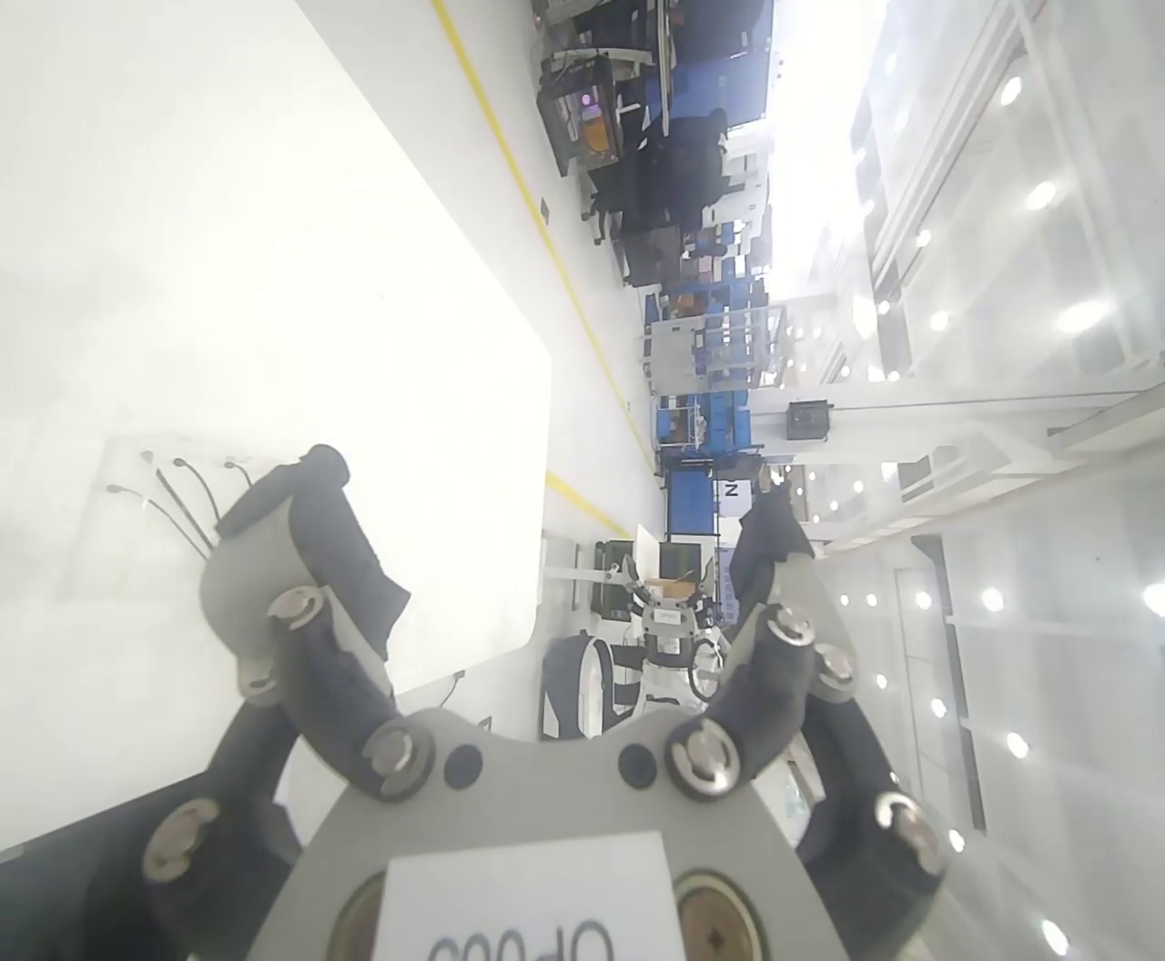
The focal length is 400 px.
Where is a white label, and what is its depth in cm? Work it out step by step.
Pixel: (596, 899)
Edges: (384, 896), (673, 896)
Apparent span = 673 − 384 = 289 px
Physical span ≈ 3.4 cm
Depth = focal length × physical span ÷ apparent span = 400 × 3.4 ÷ 289 = 4.7 cm
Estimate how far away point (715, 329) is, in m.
5.081
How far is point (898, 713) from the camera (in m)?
5.289
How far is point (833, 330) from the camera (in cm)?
543.9
